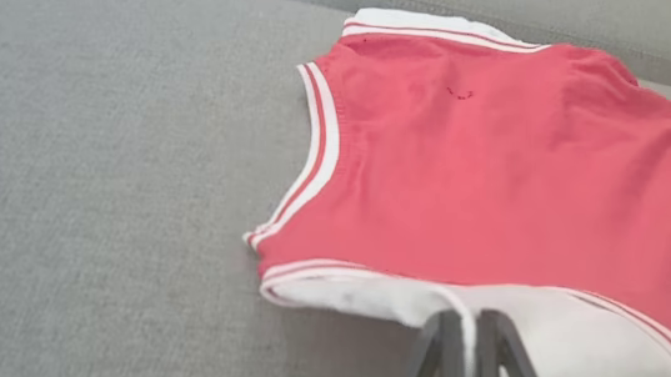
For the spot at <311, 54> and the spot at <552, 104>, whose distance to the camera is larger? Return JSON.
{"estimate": "spot at <311, 54>"}
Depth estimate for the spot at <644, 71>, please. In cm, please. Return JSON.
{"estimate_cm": 66.8}
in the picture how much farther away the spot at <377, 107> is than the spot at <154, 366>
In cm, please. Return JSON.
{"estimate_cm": 12.2}
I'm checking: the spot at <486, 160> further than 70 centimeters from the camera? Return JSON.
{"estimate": false}
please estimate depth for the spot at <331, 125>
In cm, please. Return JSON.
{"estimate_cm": 33.6}
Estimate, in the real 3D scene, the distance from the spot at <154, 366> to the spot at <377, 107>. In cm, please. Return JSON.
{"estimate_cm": 18.6}
